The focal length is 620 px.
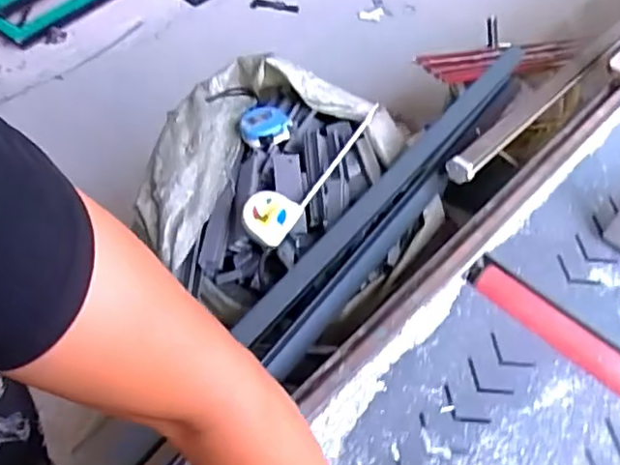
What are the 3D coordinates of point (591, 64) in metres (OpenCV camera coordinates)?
(0.436, -0.260, 0.977)

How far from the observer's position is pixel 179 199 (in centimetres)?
85.6

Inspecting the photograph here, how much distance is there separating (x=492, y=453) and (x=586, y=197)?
0.367m

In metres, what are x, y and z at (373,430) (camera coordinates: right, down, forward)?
(0.063, 0.195, 0.608)

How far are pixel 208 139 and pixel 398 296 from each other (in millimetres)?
390

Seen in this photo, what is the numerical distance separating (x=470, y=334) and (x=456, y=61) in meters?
0.742

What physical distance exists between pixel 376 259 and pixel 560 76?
1.420 ft

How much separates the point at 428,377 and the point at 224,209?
1.229ft

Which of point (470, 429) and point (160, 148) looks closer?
point (470, 429)

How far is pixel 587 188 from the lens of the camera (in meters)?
0.807

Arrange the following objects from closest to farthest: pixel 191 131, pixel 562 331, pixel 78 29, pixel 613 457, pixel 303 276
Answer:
pixel 613 457
pixel 562 331
pixel 303 276
pixel 191 131
pixel 78 29

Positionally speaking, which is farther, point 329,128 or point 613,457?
point 329,128

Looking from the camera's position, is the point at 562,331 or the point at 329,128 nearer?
the point at 562,331

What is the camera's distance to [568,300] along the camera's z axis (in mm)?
714

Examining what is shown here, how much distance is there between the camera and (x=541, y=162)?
2.674 feet

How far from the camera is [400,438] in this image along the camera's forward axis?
1.981 ft

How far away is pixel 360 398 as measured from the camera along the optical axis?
62.6cm

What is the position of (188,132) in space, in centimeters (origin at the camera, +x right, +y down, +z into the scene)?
(-18.0, -14.7, 92.5)

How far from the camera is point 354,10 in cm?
226.7

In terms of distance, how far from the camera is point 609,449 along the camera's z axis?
0.615 metres

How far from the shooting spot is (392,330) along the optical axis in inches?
25.88

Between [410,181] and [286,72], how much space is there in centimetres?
26.2

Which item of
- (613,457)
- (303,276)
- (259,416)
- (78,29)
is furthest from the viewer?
(78,29)
